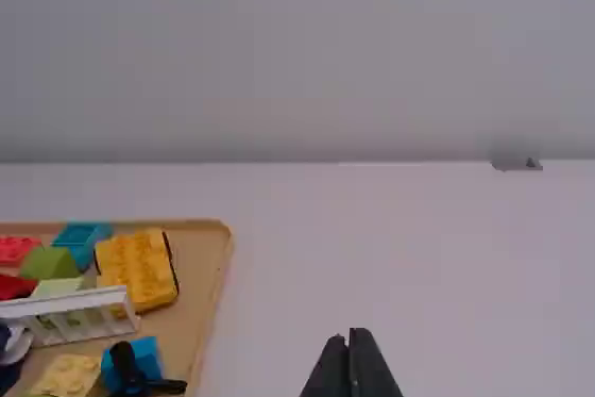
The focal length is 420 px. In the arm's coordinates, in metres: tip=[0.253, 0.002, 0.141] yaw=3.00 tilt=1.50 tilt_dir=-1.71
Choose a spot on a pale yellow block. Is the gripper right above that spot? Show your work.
Pale yellow block: pixel (70, 377)
Going straight down, the gripper lands: below the image
Error right in the image ≈ -0.181 m
Error up in the image ≈ 0.110 m
Image right, in the arm's axes = (cos(yaw), sin(yaw)) = (cos(3.00), sin(3.00)) = (-0.990, 0.141)
Image up, in the arm's axes = (-sin(yaw), cos(yaw)) = (-0.141, -0.990)
Move = error right * image right + error up * image up = -0.181 * (-0.990, 0.141) + 0.110 * (-0.141, -0.990) = (0.164, -0.134) m
Goal = tip + move = (0.253, 0.002) + (0.164, -0.134) = (0.417, -0.132) m
Length of the move = sqrt(0.164^2 + (-0.134)^2) = 0.212 m
Lined up (within 0.02 m)? 0.212 >= 0.02, so no
